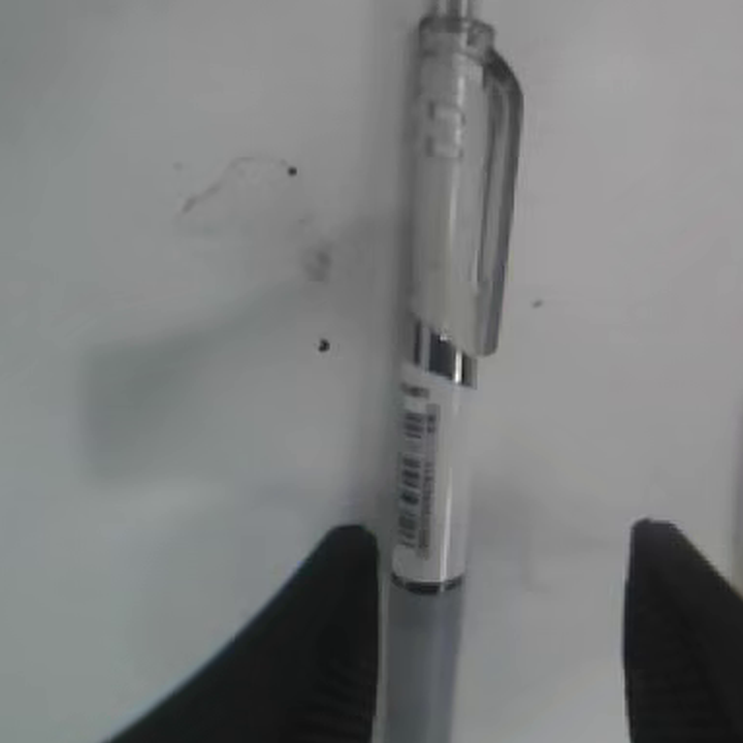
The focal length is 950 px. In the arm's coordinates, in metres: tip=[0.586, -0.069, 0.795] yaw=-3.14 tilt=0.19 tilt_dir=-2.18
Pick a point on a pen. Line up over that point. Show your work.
Pen: at (468, 107)
Where the gripper would land: (478, 501)
Offset right in the image ≈ -0.002 m
Offset up in the image ≈ 0.061 m
Image right, in the arm's axes = (cos(yaw), sin(yaw)) = (cos(-3.14), sin(-3.14)) = (-1.000, -0.002)
Image up, in the arm's axes = (-sin(yaw), cos(yaw)) = (0.002, -1.000)
Move = offset right × image right + offset up × image up = -0.002 × (-1.000, -0.002) + 0.061 × (0.002, -1.000) = (0.002, -0.061) m
Target = tip + move = (0.586, -0.069) + (0.002, -0.061) = (0.588, -0.130) m
Distance to move = √(0.002² + (-0.061)²) = 0.061 m
Lined up to begin with (within 0.02 m)? 0.061 ≥ 0.02, so no
